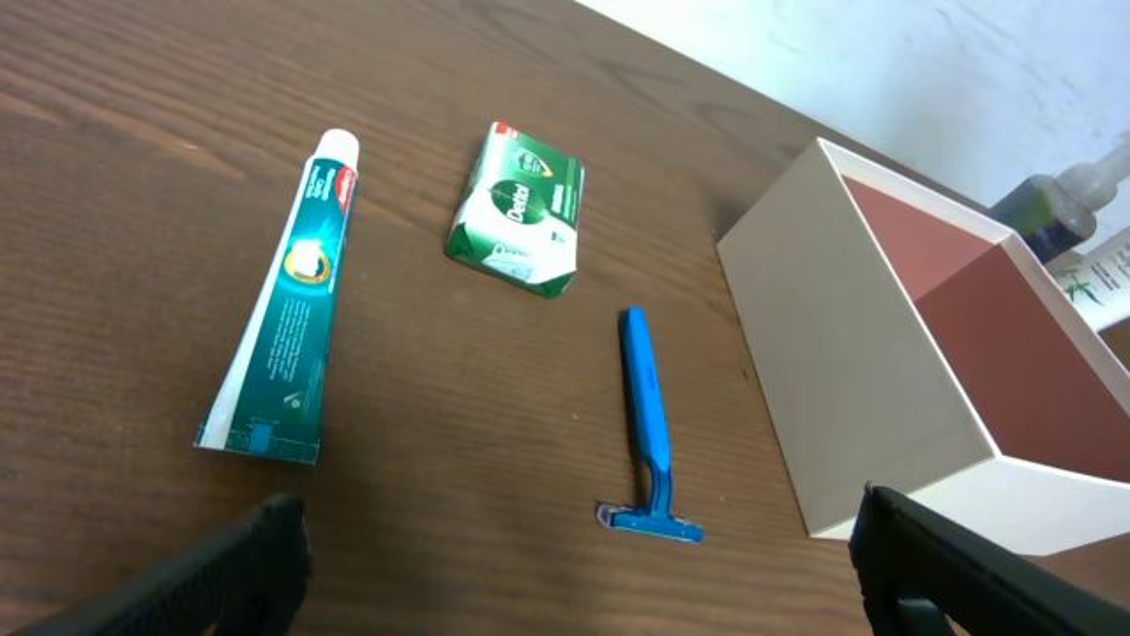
If the arm picks up the green soap packet @ <512, 239> and sets it down on the bottle @ <1049, 209>, is its sideways motion in the image leftward?
Answer:
No.
Someone says the green soap packet @ <512, 239> is farther from the camera than the bottle @ <1049, 209>. Are they right?
Answer:
No.
Which half of the picture (left or right) would you mask so that the bottle @ <1049, 209> stays visible?
Answer:
Left.
